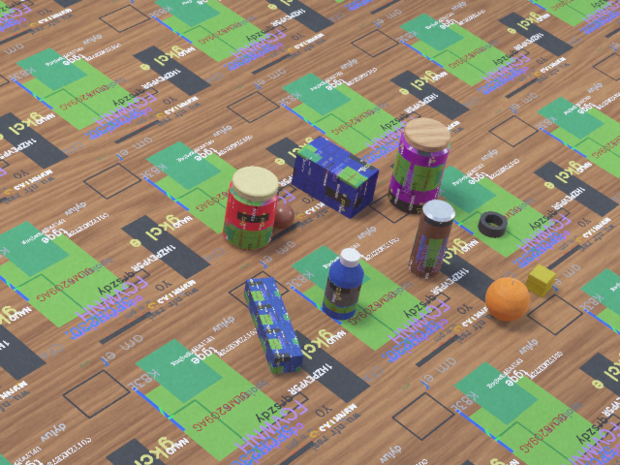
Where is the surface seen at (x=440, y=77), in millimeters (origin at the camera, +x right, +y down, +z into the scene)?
(251, -300, 3098)

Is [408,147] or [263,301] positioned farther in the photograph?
[408,147]

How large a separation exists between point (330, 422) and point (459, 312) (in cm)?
34.3

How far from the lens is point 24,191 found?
2669 mm

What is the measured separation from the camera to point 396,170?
2.738 metres

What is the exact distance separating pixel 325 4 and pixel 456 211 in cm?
64.5

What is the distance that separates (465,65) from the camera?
3.141 m

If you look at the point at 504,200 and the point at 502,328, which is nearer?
the point at 502,328

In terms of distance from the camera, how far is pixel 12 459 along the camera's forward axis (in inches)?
88.22

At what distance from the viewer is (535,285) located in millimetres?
2654

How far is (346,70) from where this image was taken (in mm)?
3069

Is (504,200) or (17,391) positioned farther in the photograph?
(504,200)

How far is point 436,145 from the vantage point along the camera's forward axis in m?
2.678

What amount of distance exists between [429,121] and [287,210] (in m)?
0.290

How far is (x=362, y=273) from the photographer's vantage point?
98.95 inches

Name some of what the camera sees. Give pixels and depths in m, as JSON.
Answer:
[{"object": "block", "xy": [540, 280], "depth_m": 2.643}, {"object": "ball", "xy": [284, 216], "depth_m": 2.665}]

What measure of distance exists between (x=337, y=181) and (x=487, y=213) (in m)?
0.273

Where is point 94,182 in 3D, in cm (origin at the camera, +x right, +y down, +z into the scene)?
(-36.4, -8.4, 271.2)
